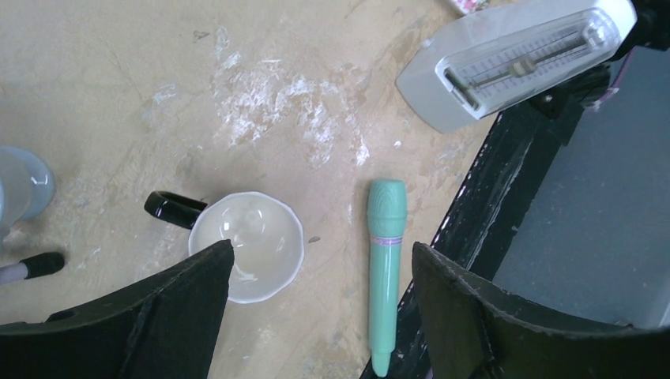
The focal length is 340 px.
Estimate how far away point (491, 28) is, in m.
0.306
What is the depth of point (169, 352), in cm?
9.1
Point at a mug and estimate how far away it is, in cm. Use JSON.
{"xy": [250, 219], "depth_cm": 26.3}
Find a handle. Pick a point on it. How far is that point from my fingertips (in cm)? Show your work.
Where the fingertips would meet: at (321, 248), depth ≈ 14.8 cm
Handle: at (173, 208), depth ≈ 24.0 cm
Ahead = object depth − fingertip depth = 24.0 − 14.8 = 9.2 cm
Right of the fingertips ≈ -11.1 cm
Down from the fingertips ≈ -1.3 cm
Distance = √(ahead² + right² + down²) = √(9.2² + (-11.1)² + (-1.3)²) = 14.5 cm
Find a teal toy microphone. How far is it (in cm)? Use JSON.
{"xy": [387, 200], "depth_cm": 36.2}
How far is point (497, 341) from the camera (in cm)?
6.9
